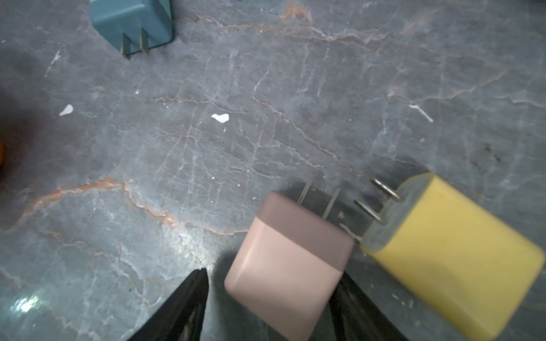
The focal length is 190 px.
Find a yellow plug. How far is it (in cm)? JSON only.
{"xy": [452, 266], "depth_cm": 6.9}
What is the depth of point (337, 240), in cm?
7.6
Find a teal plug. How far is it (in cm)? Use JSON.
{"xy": [133, 24], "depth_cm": 11.9}
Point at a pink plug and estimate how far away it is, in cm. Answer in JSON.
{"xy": [289, 266], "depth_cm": 7.7}
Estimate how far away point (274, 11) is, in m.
0.130
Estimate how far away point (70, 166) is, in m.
0.130
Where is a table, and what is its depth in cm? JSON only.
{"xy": [265, 103], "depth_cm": 11.9}
